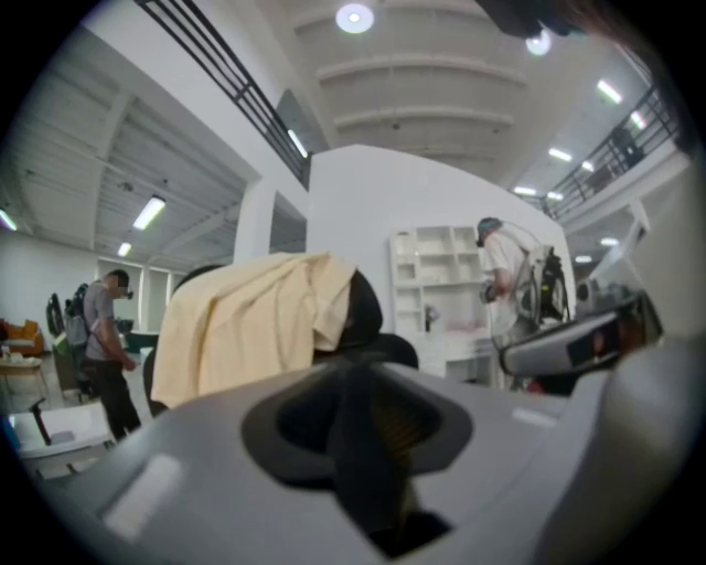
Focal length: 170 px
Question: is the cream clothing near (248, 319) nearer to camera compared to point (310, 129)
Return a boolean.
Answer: true

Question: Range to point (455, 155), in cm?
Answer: ~417.5 centimeters

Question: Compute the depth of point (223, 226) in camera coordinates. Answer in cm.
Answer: ~242.6 centimeters

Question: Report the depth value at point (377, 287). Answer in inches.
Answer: ~75.6 inches

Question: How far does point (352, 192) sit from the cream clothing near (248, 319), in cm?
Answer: ~242.3 centimeters

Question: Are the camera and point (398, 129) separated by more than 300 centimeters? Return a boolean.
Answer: true

